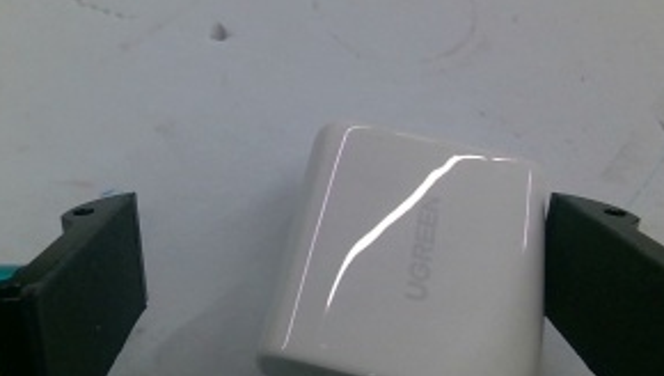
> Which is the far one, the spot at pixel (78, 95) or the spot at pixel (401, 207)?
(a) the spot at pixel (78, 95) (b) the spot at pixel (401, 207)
(a) the spot at pixel (78, 95)
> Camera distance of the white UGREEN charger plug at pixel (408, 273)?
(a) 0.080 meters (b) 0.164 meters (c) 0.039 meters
(a) 0.080 meters
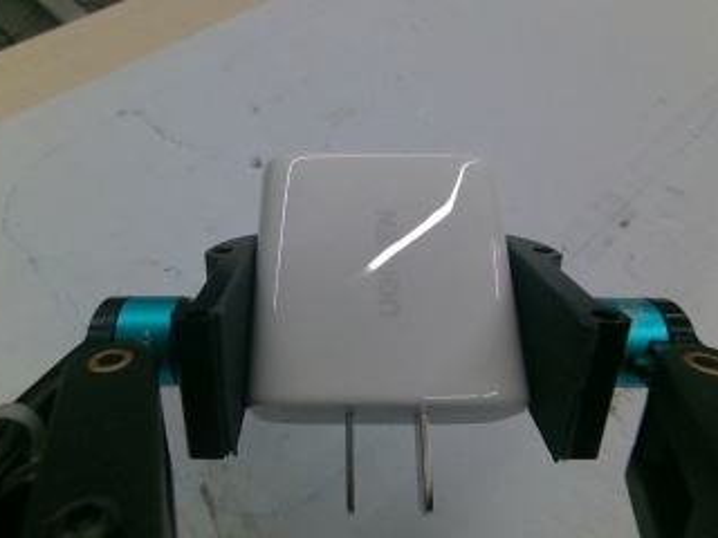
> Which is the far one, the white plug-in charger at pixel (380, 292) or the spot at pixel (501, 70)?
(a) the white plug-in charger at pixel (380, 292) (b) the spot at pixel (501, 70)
(b) the spot at pixel (501, 70)
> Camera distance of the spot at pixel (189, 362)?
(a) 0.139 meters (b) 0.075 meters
(b) 0.075 meters
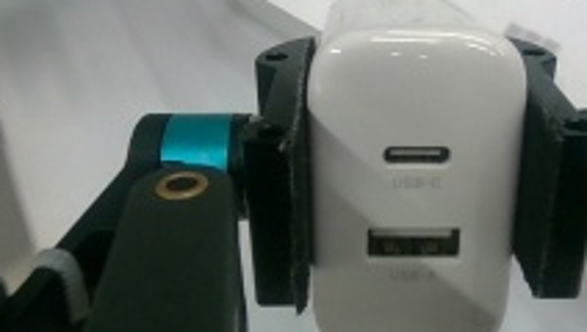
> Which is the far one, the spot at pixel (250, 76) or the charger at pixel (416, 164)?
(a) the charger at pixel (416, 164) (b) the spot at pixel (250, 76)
(b) the spot at pixel (250, 76)
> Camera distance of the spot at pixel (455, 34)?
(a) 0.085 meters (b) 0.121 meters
(a) 0.085 meters
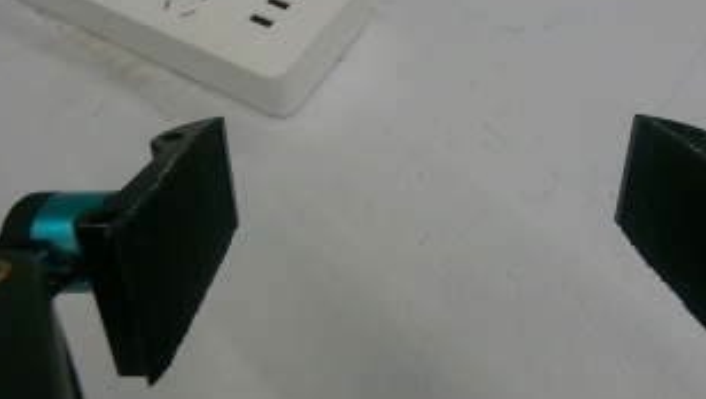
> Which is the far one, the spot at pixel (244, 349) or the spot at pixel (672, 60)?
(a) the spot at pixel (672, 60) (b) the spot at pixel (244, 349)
(a) the spot at pixel (672, 60)
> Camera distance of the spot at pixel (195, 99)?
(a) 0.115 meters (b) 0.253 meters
(b) 0.253 meters
